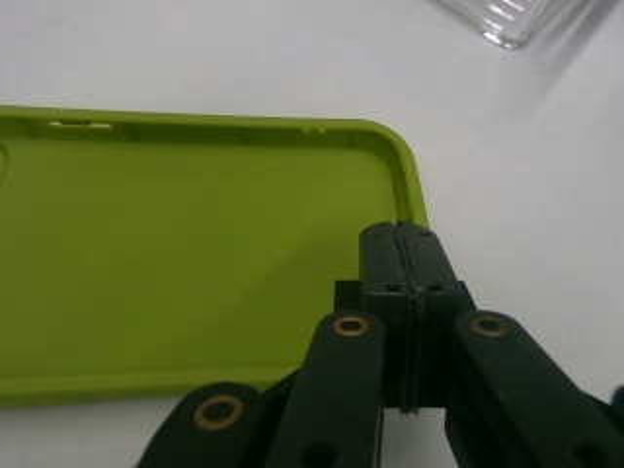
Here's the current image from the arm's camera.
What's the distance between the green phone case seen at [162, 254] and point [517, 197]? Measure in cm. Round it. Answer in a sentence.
The distance is about 11cm.
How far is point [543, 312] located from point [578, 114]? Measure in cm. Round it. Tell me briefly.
Somewhere around 9cm.
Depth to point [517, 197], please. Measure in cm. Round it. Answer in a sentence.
It's about 13cm away.
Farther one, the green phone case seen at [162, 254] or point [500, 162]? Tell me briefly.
Point [500, 162], I'd say.
